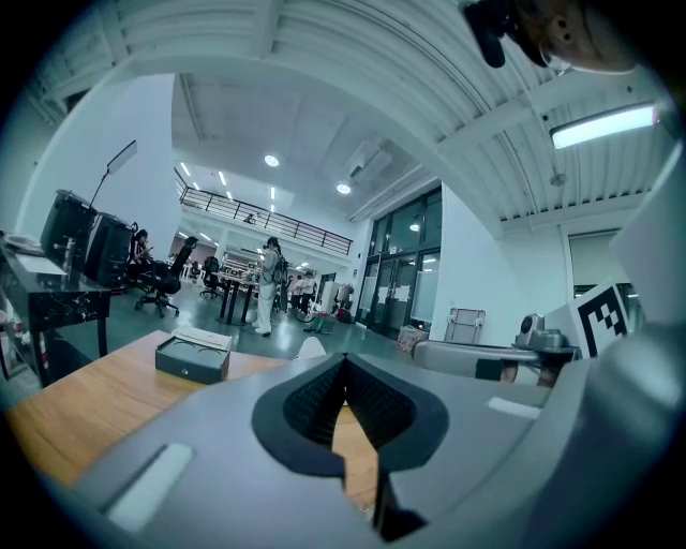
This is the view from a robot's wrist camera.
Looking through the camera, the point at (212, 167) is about 4956 mm away.
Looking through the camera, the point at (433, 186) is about 3967 mm away.
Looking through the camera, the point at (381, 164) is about 4322 mm away.
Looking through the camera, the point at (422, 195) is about 4371 mm away.
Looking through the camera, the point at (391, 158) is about 4212 mm away.
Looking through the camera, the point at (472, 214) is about 2586 mm away.
